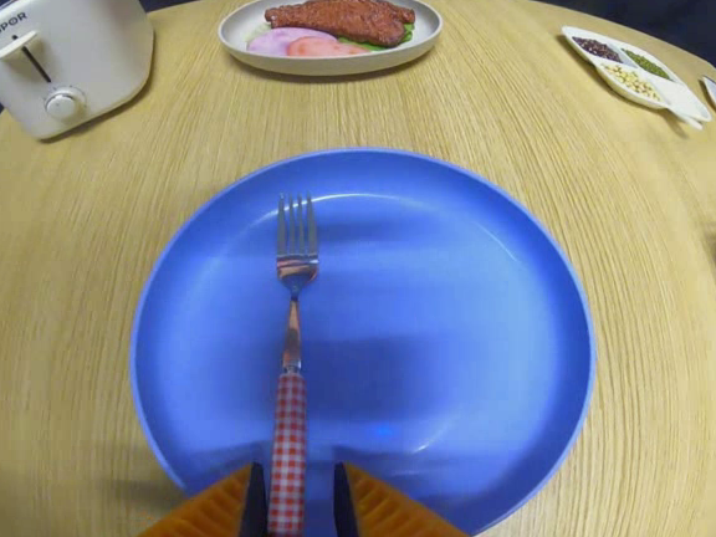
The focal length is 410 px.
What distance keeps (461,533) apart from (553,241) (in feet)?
0.484

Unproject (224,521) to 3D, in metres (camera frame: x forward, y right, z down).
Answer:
(0.090, -0.036, 0.082)

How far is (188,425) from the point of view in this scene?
0.153 m

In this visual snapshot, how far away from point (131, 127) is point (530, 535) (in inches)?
16.15

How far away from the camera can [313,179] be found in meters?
0.210

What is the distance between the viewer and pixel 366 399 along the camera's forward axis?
171mm

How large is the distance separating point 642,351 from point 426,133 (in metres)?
0.205

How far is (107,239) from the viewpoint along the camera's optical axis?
222 mm

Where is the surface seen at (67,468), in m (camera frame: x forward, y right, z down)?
(0.153, -0.154, 0.122)

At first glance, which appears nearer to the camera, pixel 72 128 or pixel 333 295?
pixel 333 295

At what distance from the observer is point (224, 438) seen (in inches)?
6.18

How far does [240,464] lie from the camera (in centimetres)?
15.2

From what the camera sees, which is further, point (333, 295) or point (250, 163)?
point (250, 163)

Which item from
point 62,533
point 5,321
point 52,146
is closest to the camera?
point 62,533

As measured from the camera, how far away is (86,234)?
22.5 cm

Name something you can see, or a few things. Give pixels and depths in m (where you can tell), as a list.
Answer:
- large blue plate (439,341): 0.184 m
- fork (291,366): 0.153 m
- white toaster (60,49): 0.197 m
- divided condiment tray (632,67)

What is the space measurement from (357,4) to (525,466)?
423mm

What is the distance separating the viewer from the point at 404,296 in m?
0.195
